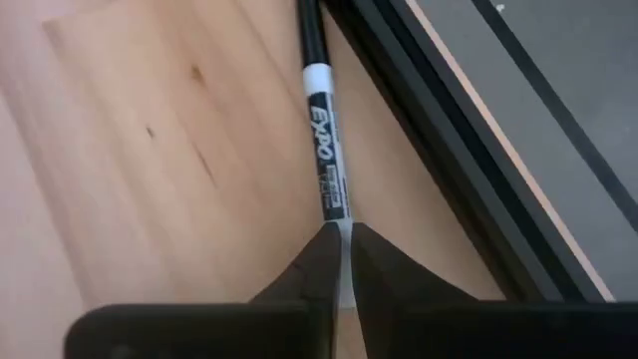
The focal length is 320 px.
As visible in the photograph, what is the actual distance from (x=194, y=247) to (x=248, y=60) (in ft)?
0.256

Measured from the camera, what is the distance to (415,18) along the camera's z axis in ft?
0.420

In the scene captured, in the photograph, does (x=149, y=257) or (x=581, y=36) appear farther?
(x=581, y=36)

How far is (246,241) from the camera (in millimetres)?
118

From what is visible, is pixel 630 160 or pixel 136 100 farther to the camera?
pixel 630 160

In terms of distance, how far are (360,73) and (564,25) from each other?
3.632ft

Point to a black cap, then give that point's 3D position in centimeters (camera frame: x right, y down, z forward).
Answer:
(313,36), at (-0.1, -6.0, 13.3)

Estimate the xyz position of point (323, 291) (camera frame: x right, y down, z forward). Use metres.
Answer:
(0.001, 0.021, 0.062)

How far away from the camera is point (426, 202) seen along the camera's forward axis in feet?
0.428

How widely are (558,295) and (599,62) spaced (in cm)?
112.9

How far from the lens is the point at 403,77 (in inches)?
4.95

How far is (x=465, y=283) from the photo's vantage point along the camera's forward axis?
0.125 meters

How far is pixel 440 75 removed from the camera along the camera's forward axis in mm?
124

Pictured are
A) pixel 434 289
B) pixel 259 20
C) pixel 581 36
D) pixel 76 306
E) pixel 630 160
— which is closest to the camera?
pixel 434 289

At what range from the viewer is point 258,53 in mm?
136

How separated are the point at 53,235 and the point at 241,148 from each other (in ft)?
0.233

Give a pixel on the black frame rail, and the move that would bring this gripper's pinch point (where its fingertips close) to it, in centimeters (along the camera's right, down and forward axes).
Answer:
(450,159), offset (4.0, -2.7, 1.2)

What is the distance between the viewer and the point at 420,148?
13.2cm

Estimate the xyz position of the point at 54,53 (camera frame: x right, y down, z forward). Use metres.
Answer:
(-0.102, -0.050, 0.125)
